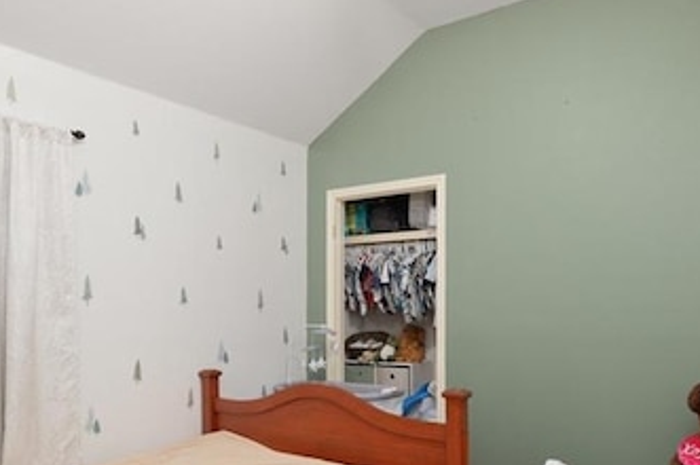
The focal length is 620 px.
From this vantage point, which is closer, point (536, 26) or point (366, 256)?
point (536, 26)

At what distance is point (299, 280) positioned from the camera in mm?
4039

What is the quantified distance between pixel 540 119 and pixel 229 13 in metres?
1.64

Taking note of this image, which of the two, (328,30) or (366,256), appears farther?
(366,256)

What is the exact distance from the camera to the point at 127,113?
3068mm

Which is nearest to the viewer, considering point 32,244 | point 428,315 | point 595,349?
point 32,244

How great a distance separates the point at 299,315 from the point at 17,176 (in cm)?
197

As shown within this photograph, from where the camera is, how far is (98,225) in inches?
112

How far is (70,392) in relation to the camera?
2576 mm

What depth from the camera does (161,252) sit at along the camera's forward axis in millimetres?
3148

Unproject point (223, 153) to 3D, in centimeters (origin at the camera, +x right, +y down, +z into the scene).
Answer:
(-73, -43, 357)

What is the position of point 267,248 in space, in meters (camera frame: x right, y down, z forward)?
(-0.51, 0.11, 3.80)

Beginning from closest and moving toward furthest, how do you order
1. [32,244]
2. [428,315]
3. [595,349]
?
[32,244]
[595,349]
[428,315]

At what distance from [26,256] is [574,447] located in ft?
8.82

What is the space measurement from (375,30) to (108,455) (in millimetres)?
2630

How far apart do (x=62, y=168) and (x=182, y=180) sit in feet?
2.35

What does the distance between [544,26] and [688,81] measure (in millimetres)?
763

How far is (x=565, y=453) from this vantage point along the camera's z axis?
9.99ft

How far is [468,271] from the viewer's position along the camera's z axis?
11.4 ft

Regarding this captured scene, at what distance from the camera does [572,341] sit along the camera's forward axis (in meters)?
3.11

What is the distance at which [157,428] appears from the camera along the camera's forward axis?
302cm

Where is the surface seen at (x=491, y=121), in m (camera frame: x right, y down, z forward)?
(0.76, -0.58, 3.49)

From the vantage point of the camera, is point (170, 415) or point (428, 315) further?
point (428, 315)
